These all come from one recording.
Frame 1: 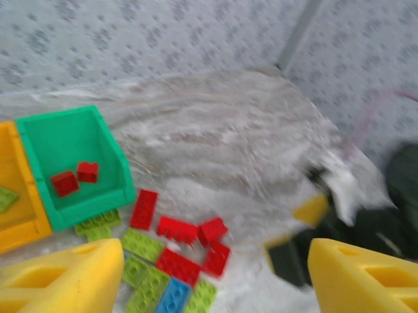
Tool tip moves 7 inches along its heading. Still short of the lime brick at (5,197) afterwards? yes
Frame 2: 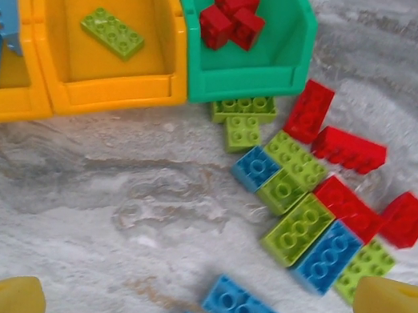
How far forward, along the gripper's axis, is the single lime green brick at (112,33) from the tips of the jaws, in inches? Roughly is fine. 12 inches
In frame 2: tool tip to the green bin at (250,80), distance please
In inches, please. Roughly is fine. 10 inches
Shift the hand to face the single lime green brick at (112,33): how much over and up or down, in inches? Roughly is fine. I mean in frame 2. 4 inches to the left, then 3 inches up
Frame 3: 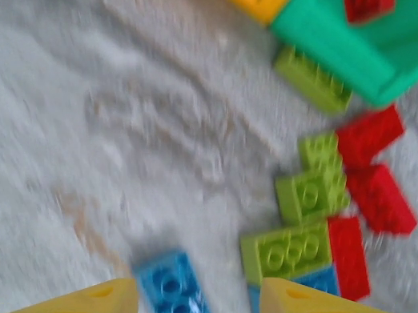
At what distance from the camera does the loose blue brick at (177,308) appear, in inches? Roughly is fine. 7 inches
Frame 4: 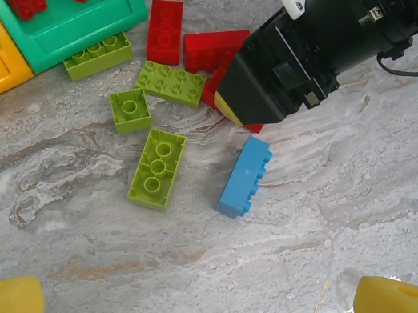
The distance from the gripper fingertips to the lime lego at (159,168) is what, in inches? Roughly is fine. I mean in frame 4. 7 inches
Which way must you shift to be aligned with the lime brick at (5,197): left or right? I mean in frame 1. left
